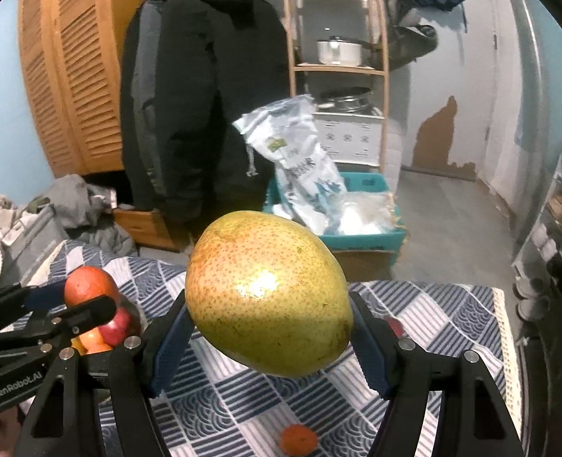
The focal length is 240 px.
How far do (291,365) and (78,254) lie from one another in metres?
0.701

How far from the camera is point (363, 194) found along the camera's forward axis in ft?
1.804

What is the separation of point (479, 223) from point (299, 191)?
1196 mm

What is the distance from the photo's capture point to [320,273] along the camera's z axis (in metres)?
0.095

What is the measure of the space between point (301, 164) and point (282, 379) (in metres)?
0.495

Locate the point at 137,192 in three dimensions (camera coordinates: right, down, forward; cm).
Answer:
(-47.6, -12.0, 70.8)

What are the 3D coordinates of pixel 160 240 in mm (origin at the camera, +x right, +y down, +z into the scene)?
(-525, 54, 979)

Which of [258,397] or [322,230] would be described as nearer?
[258,397]

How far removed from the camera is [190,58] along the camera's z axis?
0.473 meters

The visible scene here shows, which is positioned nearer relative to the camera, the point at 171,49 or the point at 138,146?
the point at 171,49

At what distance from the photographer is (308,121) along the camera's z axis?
0.609 meters

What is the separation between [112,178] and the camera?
959mm

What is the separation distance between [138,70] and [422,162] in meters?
1.699

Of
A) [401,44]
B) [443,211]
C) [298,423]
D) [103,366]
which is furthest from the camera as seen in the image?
[443,211]

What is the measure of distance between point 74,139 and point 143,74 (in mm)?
563

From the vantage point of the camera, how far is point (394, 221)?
51.8 centimetres

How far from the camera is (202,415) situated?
0.253 m

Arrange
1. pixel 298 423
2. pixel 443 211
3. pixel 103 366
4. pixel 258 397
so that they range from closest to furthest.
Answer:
pixel 103 366, pixel 298 423, pixel 258 397, pixel 443 211

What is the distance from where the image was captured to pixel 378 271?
0.614 meters

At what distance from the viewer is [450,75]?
3.358ft

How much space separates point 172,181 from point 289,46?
53.0cm

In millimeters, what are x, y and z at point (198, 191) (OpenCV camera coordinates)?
(-235, -107, 670)

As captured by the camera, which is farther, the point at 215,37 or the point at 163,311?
the point at 215,37
